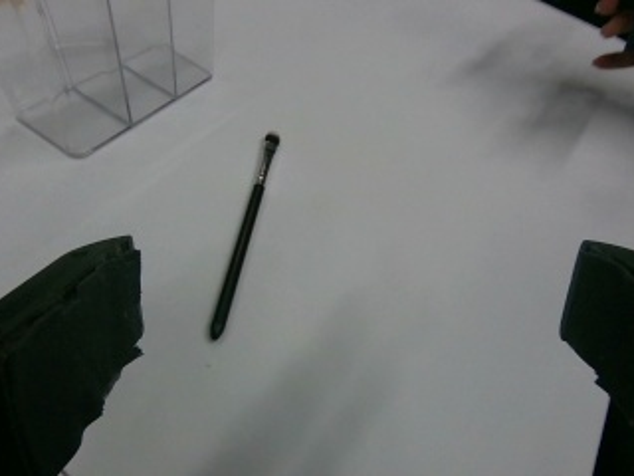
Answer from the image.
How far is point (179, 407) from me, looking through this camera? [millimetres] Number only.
189

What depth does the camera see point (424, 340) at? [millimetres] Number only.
233

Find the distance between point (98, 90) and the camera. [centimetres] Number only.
24.4

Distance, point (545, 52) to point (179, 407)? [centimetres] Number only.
49.2

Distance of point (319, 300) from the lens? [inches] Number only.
9.3

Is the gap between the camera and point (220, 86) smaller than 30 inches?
yes

